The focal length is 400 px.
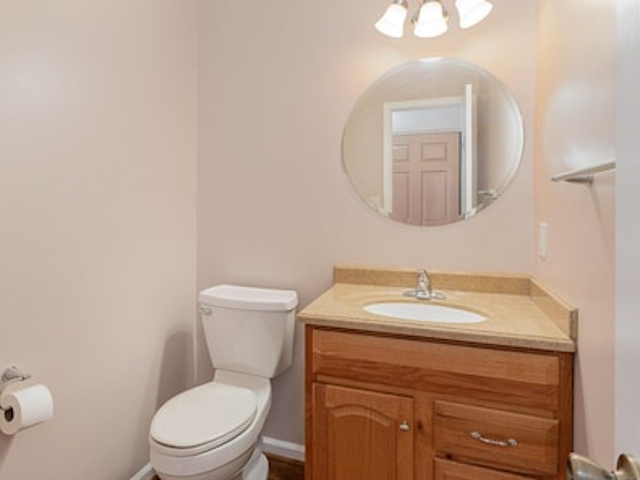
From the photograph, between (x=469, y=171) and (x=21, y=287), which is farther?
(x=469, y=171)

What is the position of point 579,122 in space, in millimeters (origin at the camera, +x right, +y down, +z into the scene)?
(702, -331, 1188)

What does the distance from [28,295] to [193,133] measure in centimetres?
117

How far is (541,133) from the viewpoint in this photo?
161cm

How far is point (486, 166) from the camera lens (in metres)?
1.80

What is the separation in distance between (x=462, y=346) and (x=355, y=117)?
1.10 meters

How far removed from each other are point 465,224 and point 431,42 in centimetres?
81

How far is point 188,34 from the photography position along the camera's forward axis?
1966 millimetres

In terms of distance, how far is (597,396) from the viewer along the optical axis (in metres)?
1.08

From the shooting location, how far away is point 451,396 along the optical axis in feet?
4.41

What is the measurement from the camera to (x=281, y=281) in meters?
2.03

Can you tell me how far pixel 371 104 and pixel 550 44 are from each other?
690 millimetres

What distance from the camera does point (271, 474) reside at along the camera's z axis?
6.40ft

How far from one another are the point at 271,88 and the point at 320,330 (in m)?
1.23

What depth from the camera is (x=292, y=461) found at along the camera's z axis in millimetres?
2047

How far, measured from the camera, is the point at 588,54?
1.11 m

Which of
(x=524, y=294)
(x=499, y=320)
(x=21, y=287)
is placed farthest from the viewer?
(x=524, y=294)

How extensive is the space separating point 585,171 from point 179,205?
1646 mm

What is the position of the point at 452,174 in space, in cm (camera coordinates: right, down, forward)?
(56, -30, 183)

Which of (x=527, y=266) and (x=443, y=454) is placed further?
(x=527, y=266)

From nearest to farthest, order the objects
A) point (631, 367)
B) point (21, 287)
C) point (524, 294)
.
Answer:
point (631, 367) < point (21, 287) < point (524, 294)

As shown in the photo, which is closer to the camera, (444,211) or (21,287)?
(21,287)

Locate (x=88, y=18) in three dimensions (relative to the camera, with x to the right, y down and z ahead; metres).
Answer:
(-0.88, -0.83, 1.35)
